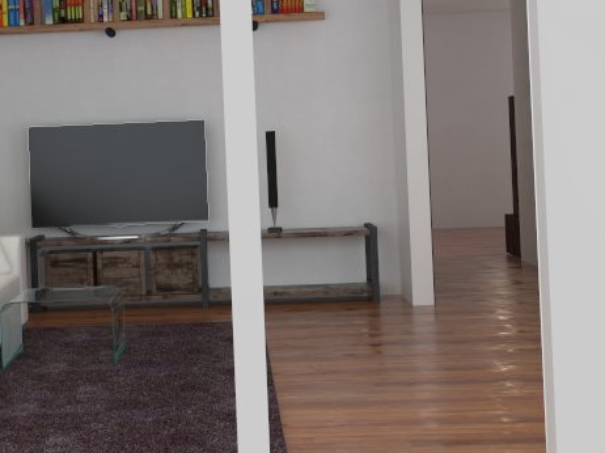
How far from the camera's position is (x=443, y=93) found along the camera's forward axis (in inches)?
544

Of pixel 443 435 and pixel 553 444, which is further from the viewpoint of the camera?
pixel 443 435

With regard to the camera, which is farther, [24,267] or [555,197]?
[24,267]

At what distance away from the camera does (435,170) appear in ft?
45.5

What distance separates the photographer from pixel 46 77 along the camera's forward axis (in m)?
8.03

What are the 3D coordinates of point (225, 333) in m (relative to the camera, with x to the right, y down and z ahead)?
(-0.44, 0.61, 6.69)

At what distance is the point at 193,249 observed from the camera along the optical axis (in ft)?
25.9

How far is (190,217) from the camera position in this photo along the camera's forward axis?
7.98 m

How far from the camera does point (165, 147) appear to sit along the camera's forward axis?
7927 millimetres

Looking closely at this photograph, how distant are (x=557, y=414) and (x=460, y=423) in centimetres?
135

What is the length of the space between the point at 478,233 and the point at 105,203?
6.06 metres

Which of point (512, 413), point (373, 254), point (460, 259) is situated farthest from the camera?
point (460, 259)

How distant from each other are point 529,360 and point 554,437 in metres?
2.55

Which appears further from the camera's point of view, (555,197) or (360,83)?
(360,83)

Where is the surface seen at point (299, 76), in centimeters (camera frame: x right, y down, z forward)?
(-2, -105, 814)

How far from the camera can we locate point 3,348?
574 centimetres

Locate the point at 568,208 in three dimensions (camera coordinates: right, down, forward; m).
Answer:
(0.71, -0.05, 3.26)

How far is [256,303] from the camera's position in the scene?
10.6ft

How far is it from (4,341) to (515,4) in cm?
584

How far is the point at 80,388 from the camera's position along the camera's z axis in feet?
17.2

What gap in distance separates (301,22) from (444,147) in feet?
19.7

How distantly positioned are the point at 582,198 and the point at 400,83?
4.63 m

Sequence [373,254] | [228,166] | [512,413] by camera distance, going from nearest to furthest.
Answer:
[228,166] < [512,413] < [373,254]
